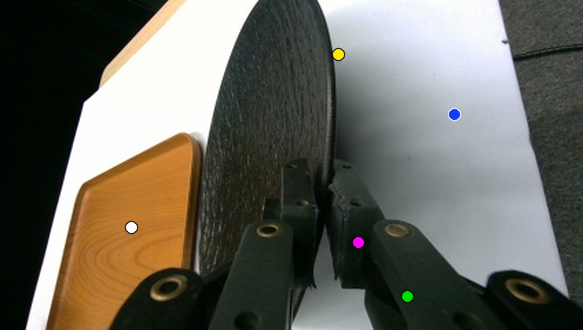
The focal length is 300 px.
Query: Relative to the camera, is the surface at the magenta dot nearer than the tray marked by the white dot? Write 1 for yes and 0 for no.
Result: 1
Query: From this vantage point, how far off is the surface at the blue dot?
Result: approx. 147 mm
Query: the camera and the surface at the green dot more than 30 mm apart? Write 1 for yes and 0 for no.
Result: 1
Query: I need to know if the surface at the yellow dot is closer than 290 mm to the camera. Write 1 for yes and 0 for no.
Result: 1
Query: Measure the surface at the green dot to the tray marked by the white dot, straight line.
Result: approx. 373 mm
